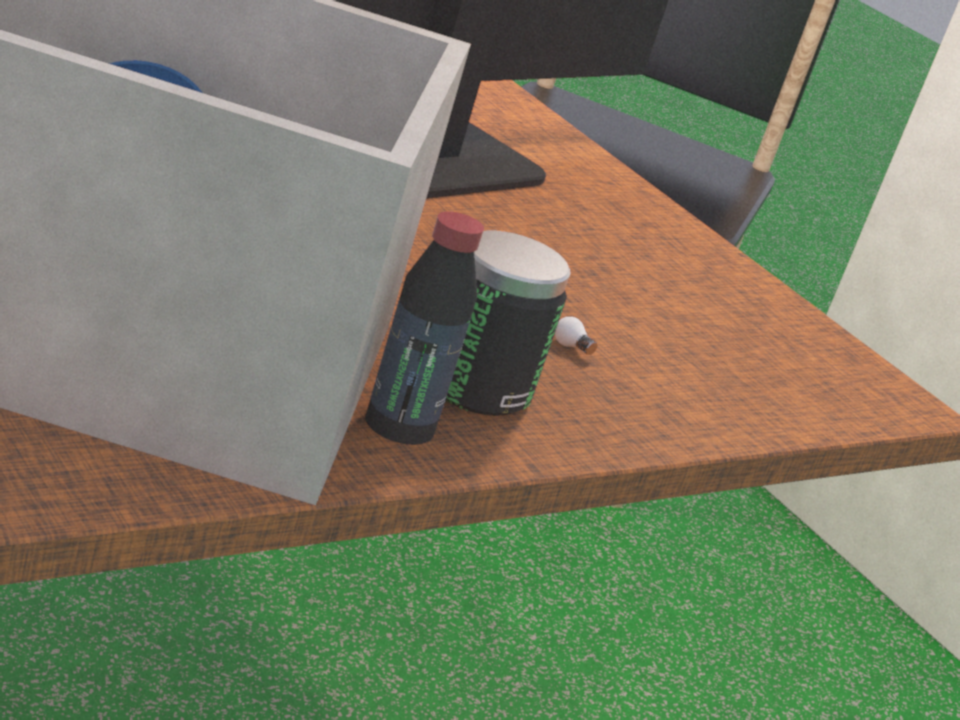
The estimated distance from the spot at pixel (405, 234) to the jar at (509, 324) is ten centimetres.
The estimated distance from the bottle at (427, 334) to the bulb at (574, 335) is twenty-four centimetres.
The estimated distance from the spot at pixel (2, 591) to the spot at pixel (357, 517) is one hundred eight centimetres.
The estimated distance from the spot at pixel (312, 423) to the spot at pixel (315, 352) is five centimetres.
